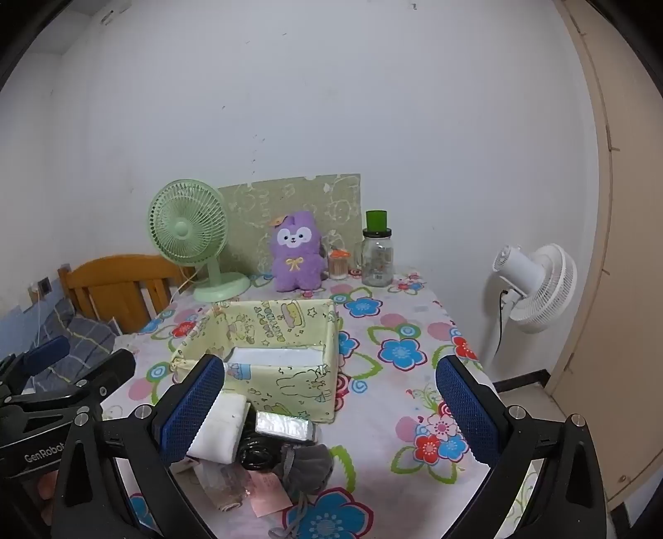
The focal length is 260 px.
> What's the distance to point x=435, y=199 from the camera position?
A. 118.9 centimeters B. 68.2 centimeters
B. 68.2 centimeters
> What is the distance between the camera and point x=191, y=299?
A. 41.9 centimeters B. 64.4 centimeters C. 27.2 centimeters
B. 64.4 centimeters
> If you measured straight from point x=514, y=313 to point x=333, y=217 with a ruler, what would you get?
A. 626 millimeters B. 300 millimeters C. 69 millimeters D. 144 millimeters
A. 626 millimeters
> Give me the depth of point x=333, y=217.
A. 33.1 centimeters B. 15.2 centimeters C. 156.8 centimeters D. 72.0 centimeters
D. 72.0 centimeters
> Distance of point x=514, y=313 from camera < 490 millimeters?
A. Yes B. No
B. No
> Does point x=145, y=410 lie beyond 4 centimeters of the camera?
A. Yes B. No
A. Yes
